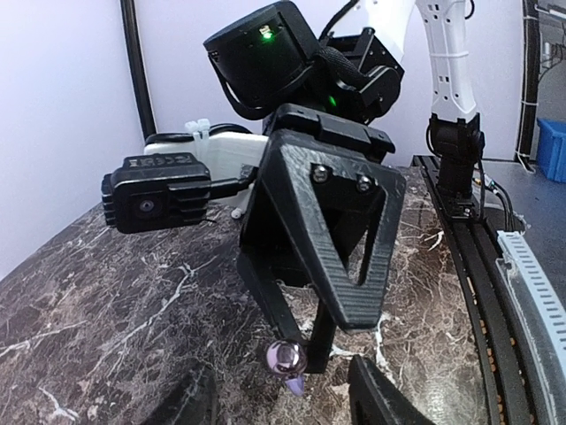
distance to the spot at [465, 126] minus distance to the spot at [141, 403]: 15.8 centimeters
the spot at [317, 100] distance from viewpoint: 20.7 centimeters
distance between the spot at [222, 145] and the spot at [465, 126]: 38.3 centimeters
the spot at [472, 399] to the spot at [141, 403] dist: 28.1 centimeters
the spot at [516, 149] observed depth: 57.7 centimeters
